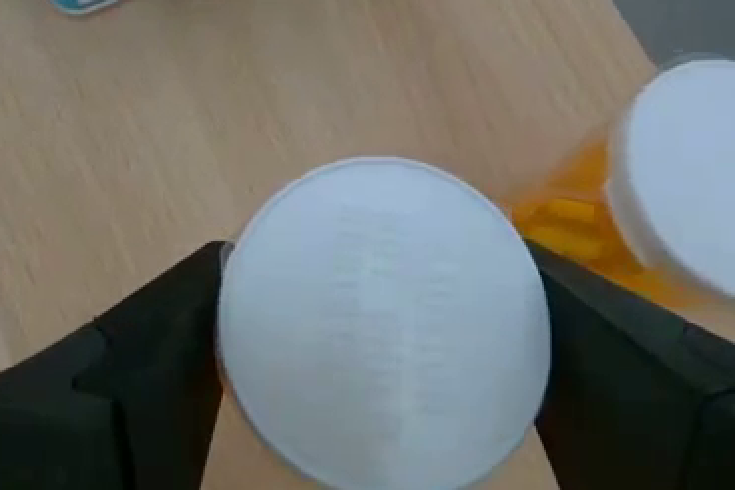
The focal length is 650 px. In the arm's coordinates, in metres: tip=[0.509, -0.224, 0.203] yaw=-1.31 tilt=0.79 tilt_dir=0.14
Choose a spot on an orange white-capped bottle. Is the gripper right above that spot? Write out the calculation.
Orange white-capped bottle: pixel (385, 327)
Spot straight below the gripper: (375, 271)
Offset right in the picture ~ -0.004 m
Offset up in the picture ~ -0.014 m
Picture right, in the arm's axes = (cos(yaw), sin(yaw)) = (cos(-1.31), sin(-1.31)) = (0.258, -0.966)
Picture up, in the arm's axes = (-sin(yaw), cos(yaw)) = (0.966, 0.258)
Move = offset right * picture right + offset up * picture up = -0.004 * (0.258, -0.966) + (-0.014) * (0.966, 0.258) = (-0.015, 0.000) m
Target = tip + move = (0.509, -0.224) + (-0.015, 0.000) = (0.494, -0.224) m
Distance to move = sqrt((-0.015)**2 + 0.000**2) = 0.015 m
Lined up (within 0.02 m)? 0.015 < 0.02, so yes
